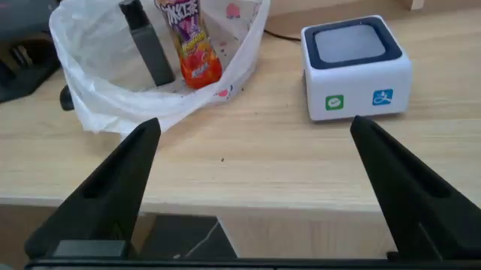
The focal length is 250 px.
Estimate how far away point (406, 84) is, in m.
0.240
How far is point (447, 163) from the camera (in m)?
0.217
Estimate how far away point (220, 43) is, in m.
0.482
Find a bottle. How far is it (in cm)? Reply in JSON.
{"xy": [201, 66], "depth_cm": 36.6}
